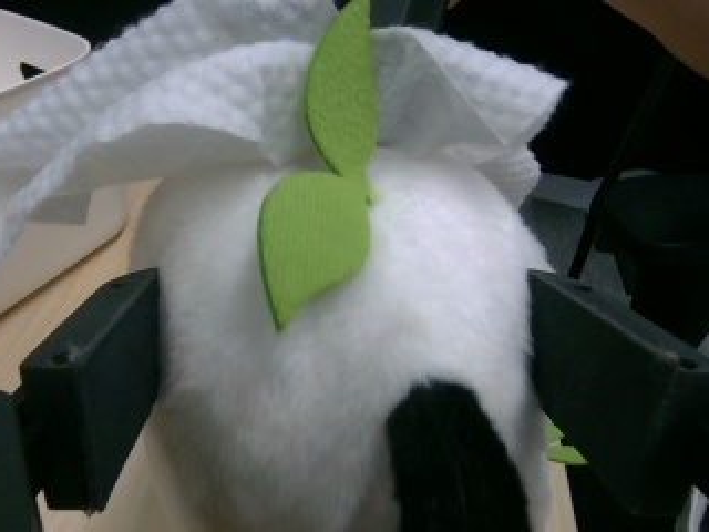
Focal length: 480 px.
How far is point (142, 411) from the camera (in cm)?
8.3
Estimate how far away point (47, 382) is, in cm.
6.5
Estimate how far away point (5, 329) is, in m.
0.331
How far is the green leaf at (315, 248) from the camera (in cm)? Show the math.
True span ≈ 1.8 cm
Edge pixels: (259, 254), (369, 243)
Apparent span = √((369 - 259)² + (254 - 243)²) = 111 px
Depth = focal length · true span / apparent span = 480 · 1.8 / 111 = 7.8 cm
